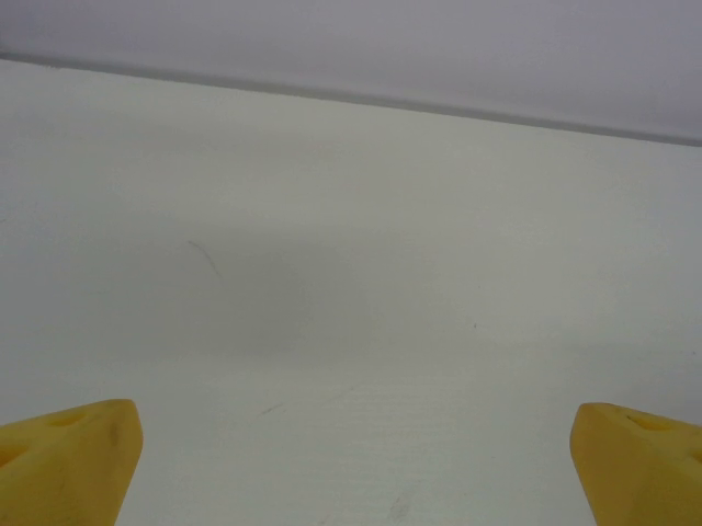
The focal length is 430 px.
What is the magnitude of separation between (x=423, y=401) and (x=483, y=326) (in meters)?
0.080

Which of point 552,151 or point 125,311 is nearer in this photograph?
point 125,311

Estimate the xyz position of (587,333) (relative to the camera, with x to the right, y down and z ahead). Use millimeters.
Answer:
(194, 57, 345)

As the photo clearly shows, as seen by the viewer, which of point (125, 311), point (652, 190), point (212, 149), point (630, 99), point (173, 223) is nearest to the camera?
point (125, 311)

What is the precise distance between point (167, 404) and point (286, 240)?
0.148 meters

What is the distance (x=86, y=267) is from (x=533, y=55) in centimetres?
47.5

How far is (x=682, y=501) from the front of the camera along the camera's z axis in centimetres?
6.5

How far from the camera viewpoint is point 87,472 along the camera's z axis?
7.8cm

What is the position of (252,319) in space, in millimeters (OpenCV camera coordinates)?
(-68, 40, 308)

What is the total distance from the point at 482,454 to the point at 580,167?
328 millimetres

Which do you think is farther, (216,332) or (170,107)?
(170,107)

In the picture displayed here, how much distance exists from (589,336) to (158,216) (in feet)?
1.177

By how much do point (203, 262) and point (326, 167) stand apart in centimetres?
14.5

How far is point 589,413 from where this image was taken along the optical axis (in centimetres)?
9.0

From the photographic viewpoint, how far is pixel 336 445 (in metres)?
0.271

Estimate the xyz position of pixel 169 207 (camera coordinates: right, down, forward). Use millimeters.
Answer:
(-144, -45, 348)

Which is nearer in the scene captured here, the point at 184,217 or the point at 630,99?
the point at 184,217

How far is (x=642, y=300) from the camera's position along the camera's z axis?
1.221 ft

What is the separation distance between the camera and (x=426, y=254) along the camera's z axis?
362 mm

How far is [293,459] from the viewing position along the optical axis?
26.3 centimetres

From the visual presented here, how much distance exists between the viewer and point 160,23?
0.403m

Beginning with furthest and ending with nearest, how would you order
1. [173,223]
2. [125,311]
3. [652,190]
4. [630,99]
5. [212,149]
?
1. [630,99]
2. [652,190]
3. [212,149]
4. [173,223]
5. [125,311]

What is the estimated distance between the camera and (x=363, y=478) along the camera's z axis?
10.36 inches
